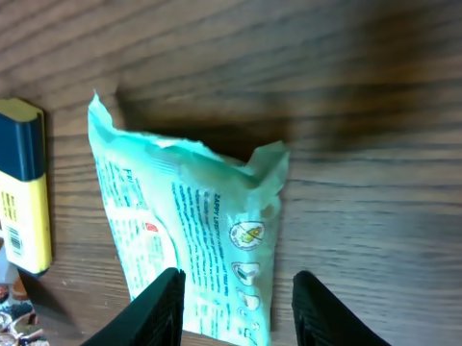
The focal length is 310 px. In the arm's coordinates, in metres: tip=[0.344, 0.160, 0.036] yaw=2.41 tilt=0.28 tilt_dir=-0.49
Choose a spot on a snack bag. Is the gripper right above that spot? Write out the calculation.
Snack bag: pixel (191, 201)
Spot straight below the gripper: (255, 243)
Gap right in the picture ≈ -0.023 m
Gap up in the picture ≈ 0.014 m
Picture right, in the arm's axes = (cos(yaw), sin(yaw)) = (cos(2.41), sin(2.41)) = (-0.744, 0.668)
Picture up, in the arm's axes = (-sin(yaw), cos(yaw)) = (-0.668, -0.744)
Move = gap right × picture right + gap up × picture up = -0.023 × (-0.744, 0.668) + 0.014 × (-0.668, -0.744) = (0.008, -0.026) m
Goal = tip + move = (0.344, 0.160) + (0.008, -0.026) = (0.352, 0.134) m
Distance to move = √(0.008² + (-0.026)²) = 0.027 m
Lined up (within 0.02 m)? 0.027 ≥ 0.02, so no
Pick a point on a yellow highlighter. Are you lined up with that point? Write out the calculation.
Yellow highlighter: pixel (13, 119)
Spot straight below the gripper: (255, 243)
Gap right in the picture ≈ -0.110 m
Gap up in the picture ≈ 0.031 m
Picture right, in the arm's axes = (cos(yaw), sin(yaw)) = (cos(2.41), sin(2.41)) = (-0.744, 0.668)
Picture up, in the arm's axes = (-sin(yaw), cos(yaw)) = (-0.668, -0.744)
Move = gap right × picture right + gap up × picture up = -0.110 × (-0.744, 0.668) + 0.031 × (-0.668, -0.744) = (0.061, -0.097) m
Goal = tip + move = (0.344, 0.160) + (0.061, -0.097) = (0.405, 0.063) m
Distance to move = √(0.061² + (-0.097)²) = 0.115 m
Lined up (within 0.02 m)? 0.115 ≥ 0.02, so no
